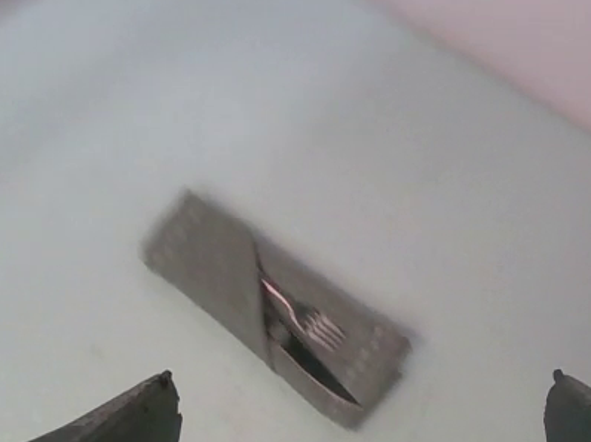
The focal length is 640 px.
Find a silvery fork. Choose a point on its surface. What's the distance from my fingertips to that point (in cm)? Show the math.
Where the fingertips would meet: at (360, 386), depth ≈ 14.9 cm
Silvery fork: at (312, 321), depth ≈ 57.0 cm
Ahead = object depth - fingertip depth = 57.0 - 14.9 = 42.1 cm
Right of the fingertips ≈ -4.7 cm
Down from the fingertips ≈ -1.0 cm
Distance = √(ahead² + right² + down²) = √(42.1² + (-4.7)² + (-1.0)²) = 42.4 cm
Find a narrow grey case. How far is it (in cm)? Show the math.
Pixel: (207, 252)
Edges: (245, 343), (307, 267)
Span in the image = √((307 - 245)² + (343 - 267)²) = 98 px
True span ≈ 8.8 cm
Depth = focal length · true span / span in the image = 640 · 8.8 / 98 = 57.5 cm
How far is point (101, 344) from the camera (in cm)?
57.0
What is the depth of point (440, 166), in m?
0.694
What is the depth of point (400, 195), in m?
0.672
